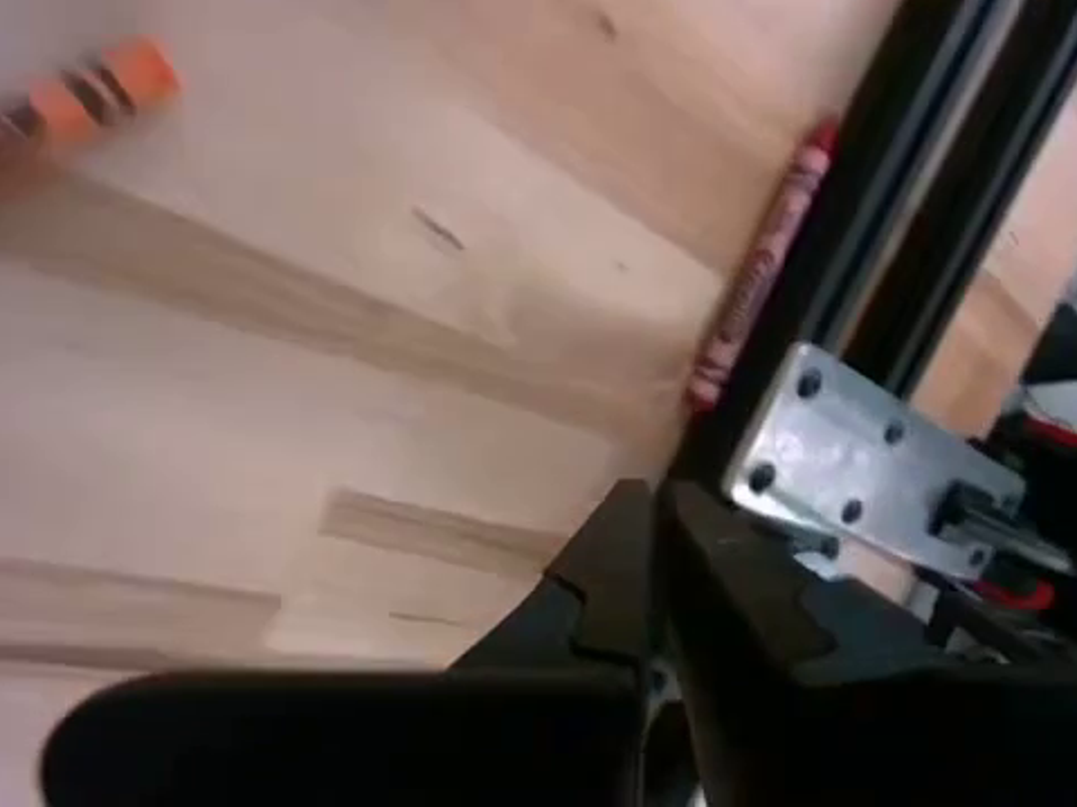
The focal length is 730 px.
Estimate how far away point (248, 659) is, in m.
0.168
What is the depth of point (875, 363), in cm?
24.6
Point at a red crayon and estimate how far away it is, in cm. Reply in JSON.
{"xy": [812, 158], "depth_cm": 20.6}
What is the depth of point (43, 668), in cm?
14.4
